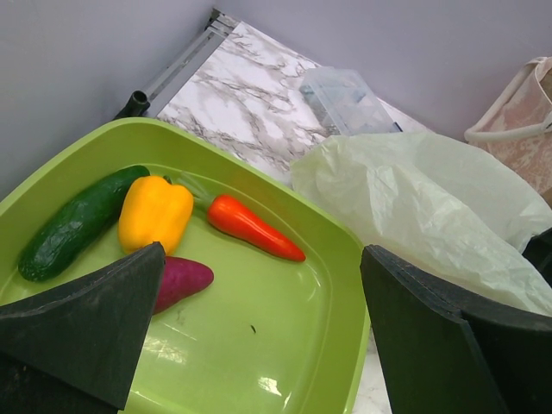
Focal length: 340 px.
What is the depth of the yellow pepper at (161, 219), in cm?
34.0
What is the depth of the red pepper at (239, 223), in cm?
42.8
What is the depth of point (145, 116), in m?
0.491
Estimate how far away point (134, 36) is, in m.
0.455
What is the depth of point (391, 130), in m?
0.641
